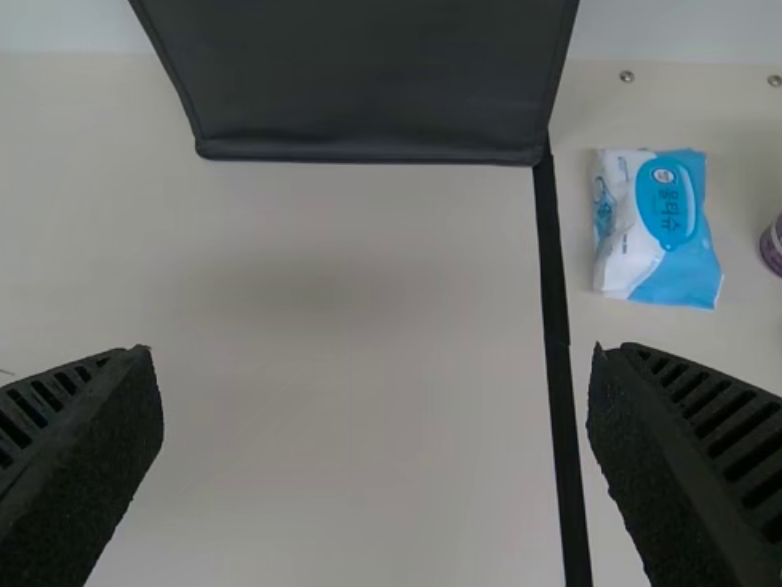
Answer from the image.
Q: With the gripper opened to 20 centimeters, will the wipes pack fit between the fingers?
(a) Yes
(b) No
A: (a)
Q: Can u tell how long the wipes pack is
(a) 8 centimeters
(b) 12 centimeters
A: (b)
